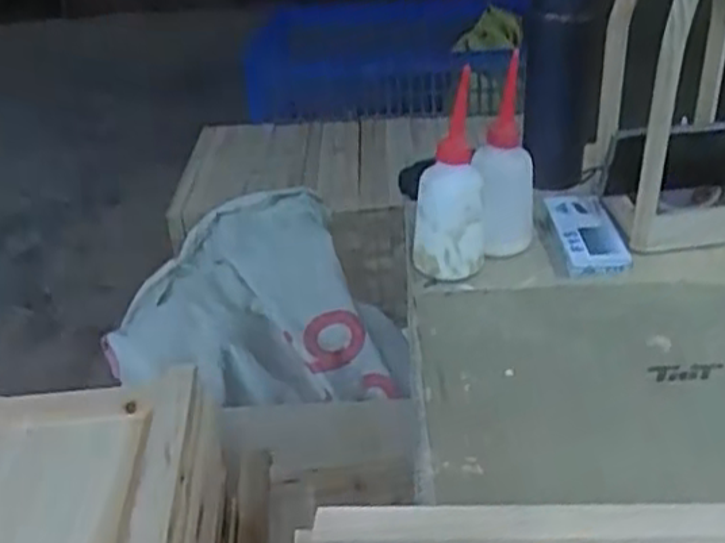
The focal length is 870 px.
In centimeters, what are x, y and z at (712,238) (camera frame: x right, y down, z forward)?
(31.6, -3.0, 79.0)

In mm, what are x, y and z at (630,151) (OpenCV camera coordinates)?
(231, -103, 752)

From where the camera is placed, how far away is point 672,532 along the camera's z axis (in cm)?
48.3

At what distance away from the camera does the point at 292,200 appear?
49.58 inches

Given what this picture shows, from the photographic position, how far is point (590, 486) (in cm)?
58.2

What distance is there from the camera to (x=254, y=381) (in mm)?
1155

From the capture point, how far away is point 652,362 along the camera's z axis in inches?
25.95

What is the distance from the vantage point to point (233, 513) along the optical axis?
824 mm

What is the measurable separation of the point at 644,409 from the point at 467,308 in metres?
0.161

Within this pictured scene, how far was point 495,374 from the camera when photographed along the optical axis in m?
0.653

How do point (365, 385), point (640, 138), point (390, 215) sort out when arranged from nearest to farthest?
1. point (640, 138)
2. point (365, 385)
3. point (390, 215)

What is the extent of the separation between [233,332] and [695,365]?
0.665 meters

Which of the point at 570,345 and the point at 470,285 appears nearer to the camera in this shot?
the point at 570,345

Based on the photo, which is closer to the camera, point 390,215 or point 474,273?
point 474,273

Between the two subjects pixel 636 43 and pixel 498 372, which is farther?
pixel 636 43

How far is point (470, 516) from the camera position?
505 mm

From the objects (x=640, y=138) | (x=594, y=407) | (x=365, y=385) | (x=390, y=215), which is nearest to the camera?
(x=594, y=407)

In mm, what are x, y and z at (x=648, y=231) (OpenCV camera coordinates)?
(259, -36, 791)

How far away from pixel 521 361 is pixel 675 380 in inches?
4.42

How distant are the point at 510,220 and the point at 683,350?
0.611 feet

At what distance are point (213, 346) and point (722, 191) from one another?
2.263 feet

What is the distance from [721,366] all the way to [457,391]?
20.4cm

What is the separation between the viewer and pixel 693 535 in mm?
482
